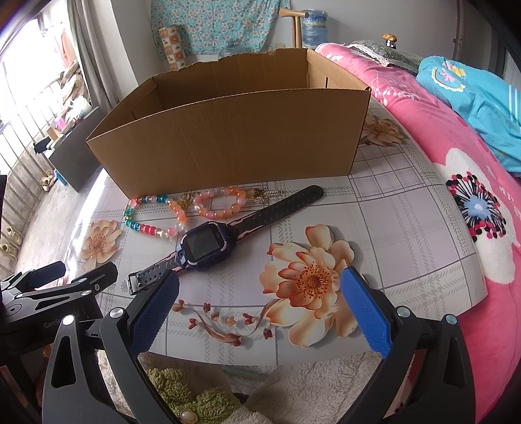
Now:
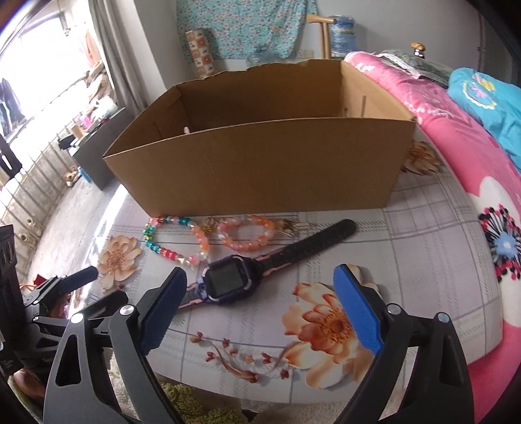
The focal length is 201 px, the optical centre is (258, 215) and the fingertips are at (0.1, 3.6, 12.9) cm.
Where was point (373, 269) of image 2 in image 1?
[343, 228]
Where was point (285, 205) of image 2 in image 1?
[255, 175]
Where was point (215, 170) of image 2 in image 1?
[190, 143]
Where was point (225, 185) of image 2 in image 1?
[199, 158]
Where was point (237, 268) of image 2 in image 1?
[212, 233]
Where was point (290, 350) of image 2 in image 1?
[270, 308]
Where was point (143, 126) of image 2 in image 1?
[121, 114]
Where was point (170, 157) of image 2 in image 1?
[149, 134]
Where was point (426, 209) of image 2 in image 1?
[390, 175]
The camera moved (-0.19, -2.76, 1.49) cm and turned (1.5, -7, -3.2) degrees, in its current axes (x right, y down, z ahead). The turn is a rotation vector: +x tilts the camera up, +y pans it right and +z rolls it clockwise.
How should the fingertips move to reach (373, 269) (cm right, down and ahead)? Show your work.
Same point in image 1: (343, 228)
Lens distortion: too large to triangulate
Depth ≈ 15.9 cm
Right of the camera ≈ 10.7 cm
Down from the camera ≈ 5.0 cm
Offset = (right, down, depth) - fingertips = (10.7, 5.0, 15.9) - (0.1, 3.6, 12.9) = (10.6, 1.4, 3.0) cm
Is that point where the fingertips would close? no
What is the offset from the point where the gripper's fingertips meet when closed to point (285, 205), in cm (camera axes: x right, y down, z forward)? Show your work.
Same point in image 1: (255, 175)
Lens distortion: small
With the camera's turn undone = (255, 175) rotated by (-1.5, 7, 3.2) degrees = (282, 181)
Parallax in y = 181 - 205 = -24 px
Pixels from centre = 181 - 215 = -34 px
Depth = (focal length · move down - pixels from centre · move ahead) / parallax = (201 · (-2.76) - (-34) · 1.49) / (-24) = (-554.76 - (-50.66)) / (-24) = -504.1 / (-24) = 21.0 cm
Right of the camera = (x - centre x) · depth / focal length = (285 - 258) · 21.0 / 201 = 2.8 cm
Down from the camera = (y - centre y) · depth / focal length = (205 - 215) · 21.0 / 201 = -1.0 cm
Offset = (right, down, depth) - fingertips = (2.8, -1.0, 21.0) - (0.1, 3.6, 12.9) = (2.7, -4.6, 8.1) cm
Is that point where the fingertips would close? no
